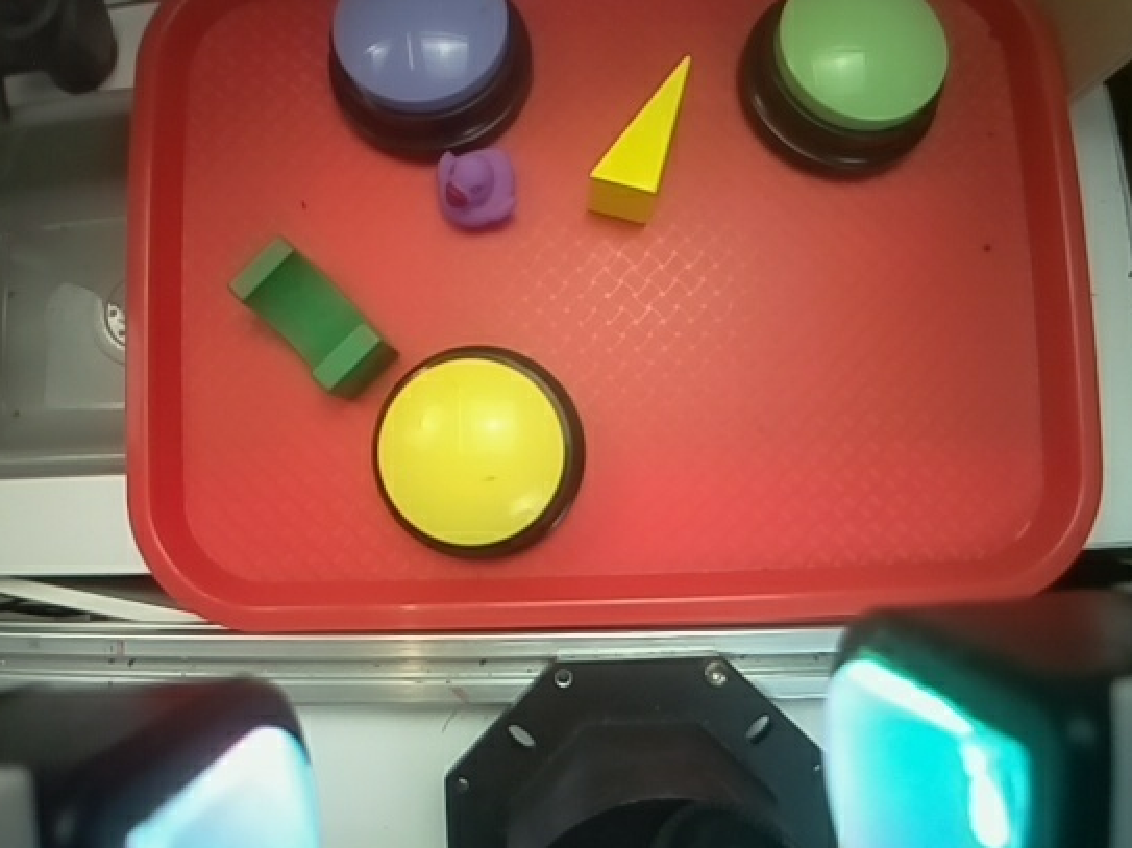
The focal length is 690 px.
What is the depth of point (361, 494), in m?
0.288
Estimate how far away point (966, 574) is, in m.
0.280
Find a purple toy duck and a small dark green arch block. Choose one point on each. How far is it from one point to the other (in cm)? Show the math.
Purple toy duck: pixel (478, 186), depth: about 26.6 cm
Small dark green arch block: pixel (309, 313), depth: about 27.6 cm
Gap in the image plane: about 8.4 cm
Depth gap = 27.6 - 26.6 = 1.0 cm
Distance = sqrt(gap in the image plane^2 + depth gap^2) = sqrt(8.4^2 + 1.0^2) = 8.5 cm
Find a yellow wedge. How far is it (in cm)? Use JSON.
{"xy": [645, 142], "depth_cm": 25.8}
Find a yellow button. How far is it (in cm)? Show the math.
Location: (478, 446)
Opposite edges: (374, 452), (582, 452)
Apparent span = 582 - 374 = 208 px
Real span: about 7.9 cm
Distance = focal length * real span / apparent span = 690 * 7.9 / 208 = 26.2 cm
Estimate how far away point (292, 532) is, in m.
0.289
